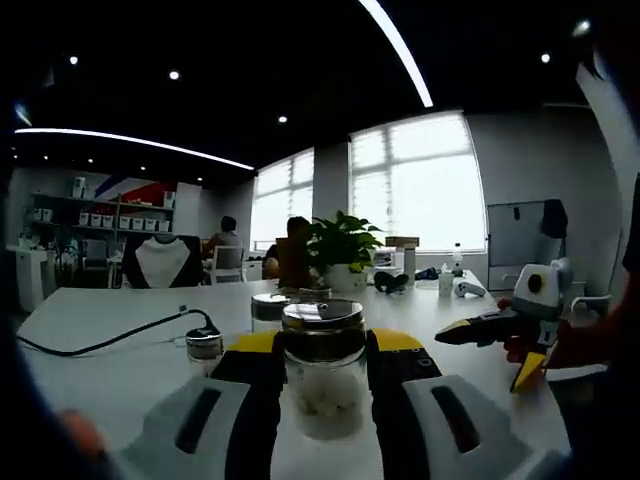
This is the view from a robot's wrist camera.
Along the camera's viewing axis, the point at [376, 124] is 2.54 m out.
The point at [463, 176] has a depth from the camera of 1.92 m.
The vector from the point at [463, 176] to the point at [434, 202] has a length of 0.48 m.
